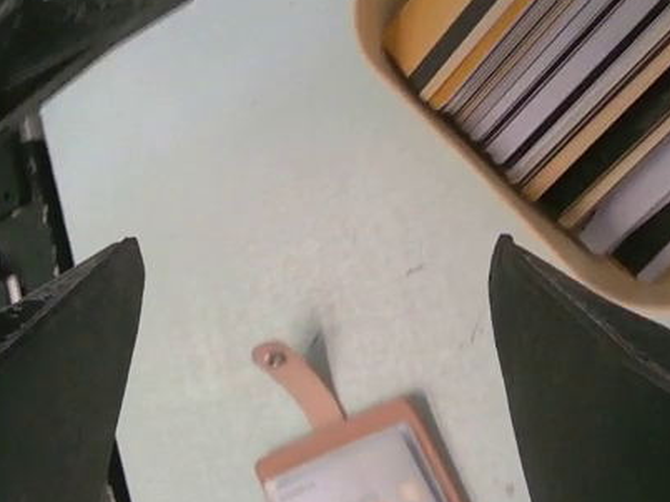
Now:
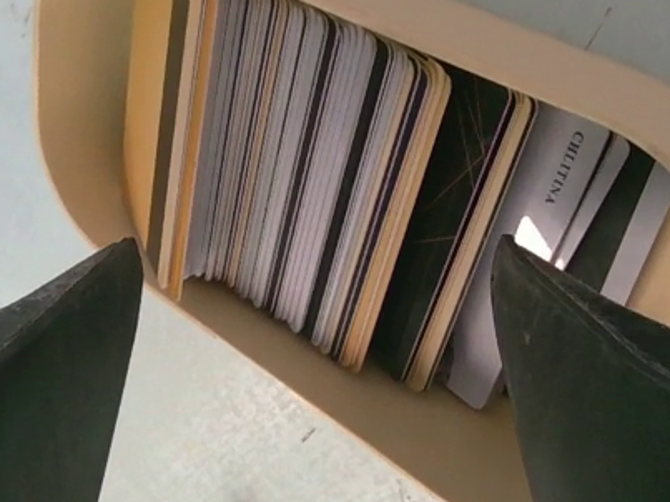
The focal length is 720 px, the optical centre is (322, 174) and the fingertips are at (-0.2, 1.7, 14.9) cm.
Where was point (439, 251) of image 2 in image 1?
[629, 139]
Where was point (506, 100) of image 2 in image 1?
out of view
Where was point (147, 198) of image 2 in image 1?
[427, 43]
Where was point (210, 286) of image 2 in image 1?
[442, 116]
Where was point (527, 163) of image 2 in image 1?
out of view
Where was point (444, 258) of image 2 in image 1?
[628, 146]
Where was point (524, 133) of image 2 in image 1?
out of view
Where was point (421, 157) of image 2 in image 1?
[653, 74]
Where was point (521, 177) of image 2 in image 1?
out of view
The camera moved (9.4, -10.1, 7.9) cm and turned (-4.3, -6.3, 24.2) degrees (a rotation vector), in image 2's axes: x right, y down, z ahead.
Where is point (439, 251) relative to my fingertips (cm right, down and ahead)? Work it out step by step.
Same point in image 1: (629, 139)
Lens distortion: small
Without the rotation = (629, 139) rotated by (4.3, 6.3, -24.2) degrees = (673, -66)
Parallax in y = -66 - 251 = -317 px
Pixels from centre = -66 - 174 = -240 px
Depth = (focal length × move down - pixels from centre × move ahead) / parallax = (720 × (-10.1) - (-240) × 7.9) / (-317) = (-7272 - (-1896)) / (-317) = -5376 / (-317) = 17.0 cm
Right of the camera = (x - centre x) × depth / focal length = (439 - 322) × 17.0 / 720 = 2.8 cm
Down from the camera = (y - centre y) × depth / focal length = (251 - 174) × 17.0 / 720 = 1.8 cm
Offset = (right, down, depth) - fingertips = (2.8, 1.8, 17.0) - (-0.2, 1.7, 14.9) = (3.0, 0.1, 2.1) cm
Is that point where the fingertips would close? maybe
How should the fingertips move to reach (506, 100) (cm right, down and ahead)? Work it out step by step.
Same point in image 1: out of view, so can't triangulate
Depth ≈ 14.6 cm
Right of the camera = (x - centre x) × depth / focal length = (506 - 322) × 14.6 / 720 = 3.7 cm
Down from the camera = (y - centre y) × depth / focal length = (100 - 174) × 14.6 / 720 = -1.5 cm
Offset = (right, down, depth) - fingertips = (3.7, -1.5, 14.6) - (-0.2, 1.7, 14.9) = (3.9, -3.2, -0.3) cm
Is that point where the fingertips would close? no
